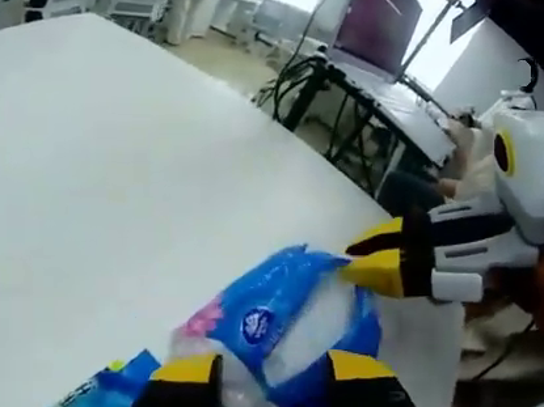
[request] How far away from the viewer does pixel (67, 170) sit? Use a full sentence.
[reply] The distance between the lens and pixel (67, 170) is 19.6 centimetres.
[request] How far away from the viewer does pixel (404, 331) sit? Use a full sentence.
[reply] The distance between the lens and pixel (404, 331) is 23.0 centimetres.
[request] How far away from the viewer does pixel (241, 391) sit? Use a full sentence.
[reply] The distance between the lens and pixel (241, 391) is 10.4 centimetres.
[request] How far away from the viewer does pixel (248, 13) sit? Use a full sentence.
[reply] The distance between the lens and pixel (248, 13) is 348.6 centimetres.
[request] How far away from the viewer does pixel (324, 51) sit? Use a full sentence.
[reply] The distance between the lens and pixel (324, 51) is 44.0 centimetres.
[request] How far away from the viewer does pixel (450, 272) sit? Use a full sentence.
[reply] The distance between the lens and pixel (450, 272) is 12.7 centimetres.
